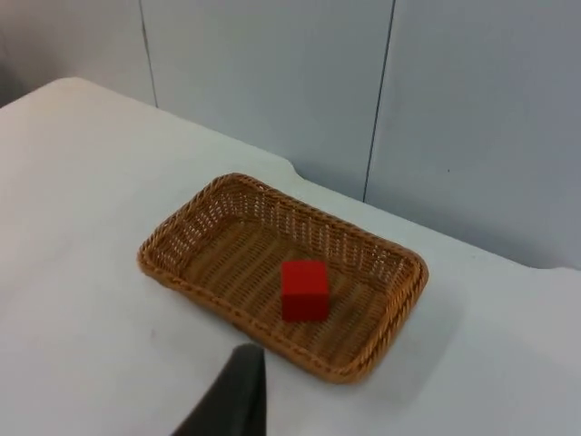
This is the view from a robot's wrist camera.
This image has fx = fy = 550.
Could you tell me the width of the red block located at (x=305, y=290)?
About 47 millimeters, judging by the image.
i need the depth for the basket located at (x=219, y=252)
I'd estimate 691 millimeters.
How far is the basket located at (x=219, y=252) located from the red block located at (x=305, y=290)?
Estimated: 160 millimeters.
